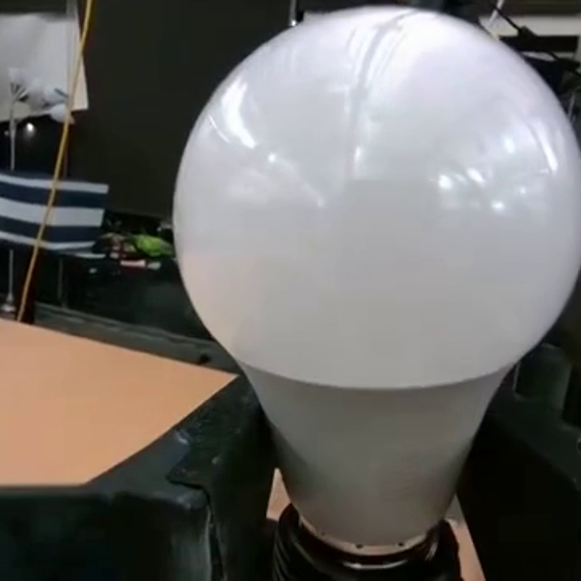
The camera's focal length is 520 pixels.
open gripper how much for the bulb at (380, 202)? Measure in cm.
Around 5.0 cm
What distance is the bulb at (380, 202) from the camera at? Measure in cm.
Around 5.7 cm
